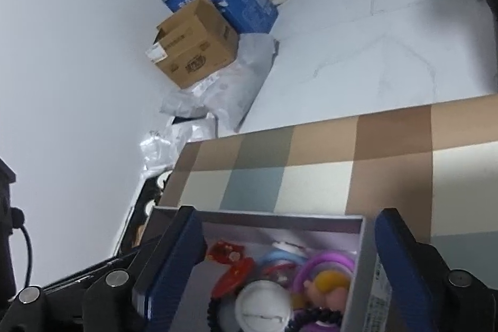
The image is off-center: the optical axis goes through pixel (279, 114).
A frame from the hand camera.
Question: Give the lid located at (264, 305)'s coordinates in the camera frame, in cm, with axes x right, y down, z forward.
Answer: (-1.6, 11.5, 18.9)

